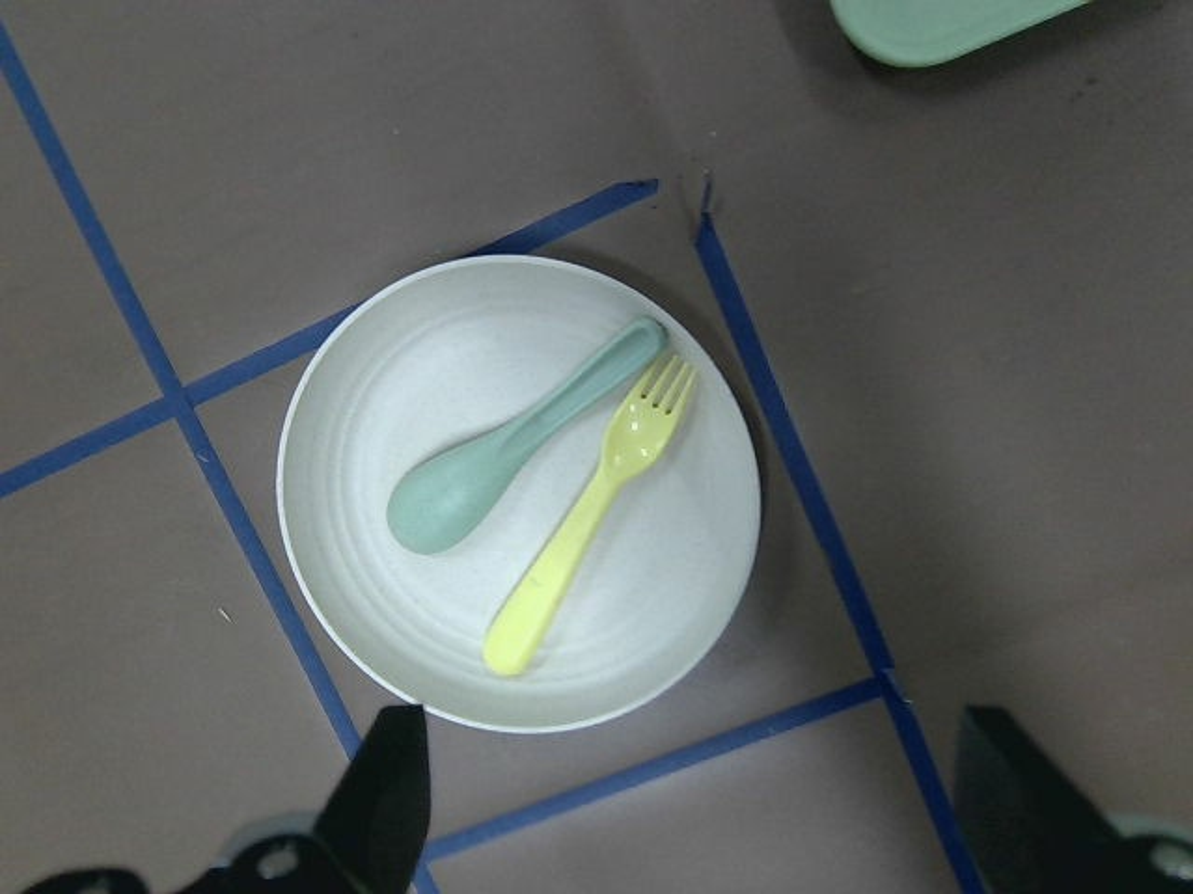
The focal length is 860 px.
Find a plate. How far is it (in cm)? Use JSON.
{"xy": [453, 349], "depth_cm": 35.6}
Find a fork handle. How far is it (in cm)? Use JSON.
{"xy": [515, 634], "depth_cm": 36.7}
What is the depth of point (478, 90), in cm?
34.1
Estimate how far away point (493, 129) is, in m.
0.344
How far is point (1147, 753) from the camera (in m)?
0.373
